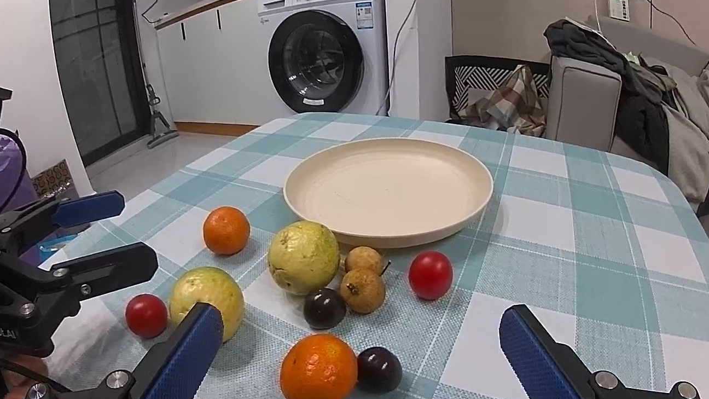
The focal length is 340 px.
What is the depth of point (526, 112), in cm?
139.9
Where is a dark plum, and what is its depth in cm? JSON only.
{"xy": [324, 308], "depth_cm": 19.4}
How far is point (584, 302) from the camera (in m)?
0.20
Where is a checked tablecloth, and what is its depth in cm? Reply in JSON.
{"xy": [592, 253], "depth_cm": 23.6}
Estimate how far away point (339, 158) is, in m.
0.39
